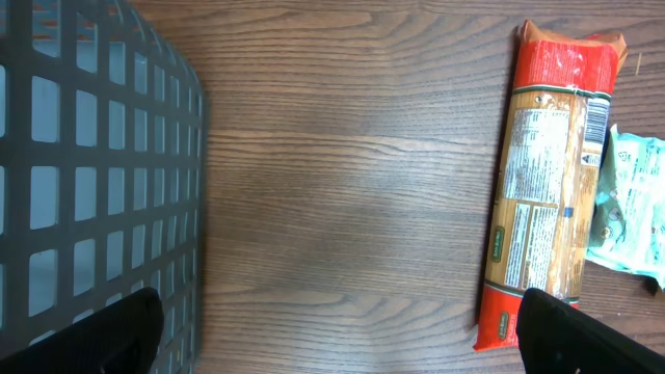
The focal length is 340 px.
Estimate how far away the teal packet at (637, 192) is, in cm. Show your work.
Physical size ≈ 12.2 cm
Opposite edges: (625, 272), (646, 138)
Apparent size = √((646 − 625)² + (272 − 138)²) = 136 px
Depth = focal length × physical size / apparent size = 340 × 12.2 / 136 = 30.5 cm
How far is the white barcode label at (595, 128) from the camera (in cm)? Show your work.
Physical size ≈ 4.2 cm
Opposite edges: (594, 147), (599, 99)
Apparent size = √((599 − 594)² + (147 − 99)²) = 48 px
Depth = focal length × physical size / apparent size = 340 × 4.2 / 48 = 29.8 cm
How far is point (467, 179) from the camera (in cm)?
33.2
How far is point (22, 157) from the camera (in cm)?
12.9
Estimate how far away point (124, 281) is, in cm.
20.2
